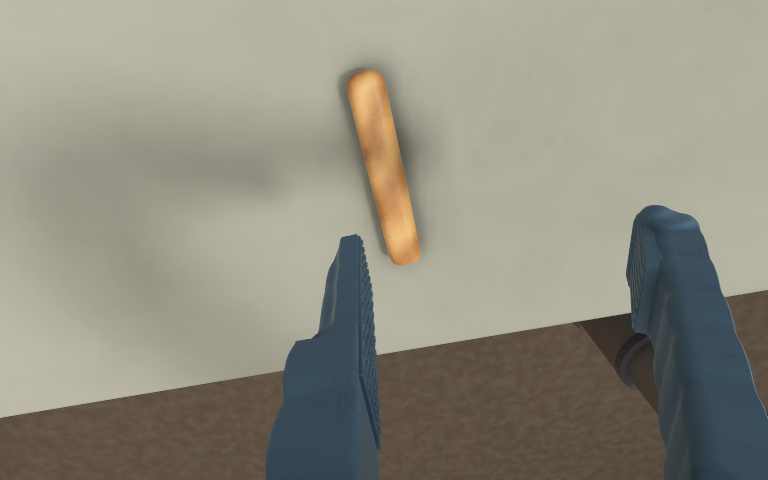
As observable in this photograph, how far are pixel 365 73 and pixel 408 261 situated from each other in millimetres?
143

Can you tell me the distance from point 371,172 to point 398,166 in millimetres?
20

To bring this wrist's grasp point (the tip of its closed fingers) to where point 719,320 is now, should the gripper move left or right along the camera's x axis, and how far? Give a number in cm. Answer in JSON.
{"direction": "right", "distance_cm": 10.2}

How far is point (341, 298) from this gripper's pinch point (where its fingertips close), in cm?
5.5

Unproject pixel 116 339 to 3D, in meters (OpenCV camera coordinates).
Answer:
(-0.240, 0.089, 0.365)

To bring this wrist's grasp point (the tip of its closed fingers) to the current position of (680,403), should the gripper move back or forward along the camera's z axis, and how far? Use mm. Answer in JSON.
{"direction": "back", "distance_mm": 104}

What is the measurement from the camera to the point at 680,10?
0.270 meters

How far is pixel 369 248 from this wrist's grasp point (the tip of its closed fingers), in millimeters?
135

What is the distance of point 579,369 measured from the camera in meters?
1.551

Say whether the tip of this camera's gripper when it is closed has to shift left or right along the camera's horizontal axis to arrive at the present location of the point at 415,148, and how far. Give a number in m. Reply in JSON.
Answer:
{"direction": "right", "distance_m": 0.031}

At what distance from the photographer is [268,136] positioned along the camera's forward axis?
0.291m

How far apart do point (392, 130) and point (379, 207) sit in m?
0.057

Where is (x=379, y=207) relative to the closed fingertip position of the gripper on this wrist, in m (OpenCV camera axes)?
(0.005, -0.036, 0.100)

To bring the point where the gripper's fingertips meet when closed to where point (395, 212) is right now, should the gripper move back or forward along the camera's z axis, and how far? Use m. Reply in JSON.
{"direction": "forward", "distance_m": 0.100}

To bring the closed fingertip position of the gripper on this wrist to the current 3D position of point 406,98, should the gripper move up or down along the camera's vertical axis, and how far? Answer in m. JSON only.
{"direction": "up", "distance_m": 0.111}

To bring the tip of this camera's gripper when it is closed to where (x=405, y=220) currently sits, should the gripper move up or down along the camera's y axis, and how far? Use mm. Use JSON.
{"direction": "up", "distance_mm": 27}

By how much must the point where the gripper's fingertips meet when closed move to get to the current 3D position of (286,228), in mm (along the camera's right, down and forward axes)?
(-70, -21, 122)

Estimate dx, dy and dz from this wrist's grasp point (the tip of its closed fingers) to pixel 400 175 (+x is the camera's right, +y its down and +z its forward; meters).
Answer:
(0.020, -0.058, 0.089)

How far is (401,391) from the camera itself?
1.545 m

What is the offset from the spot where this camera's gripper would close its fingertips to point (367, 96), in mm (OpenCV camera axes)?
(-3, -105, 60)
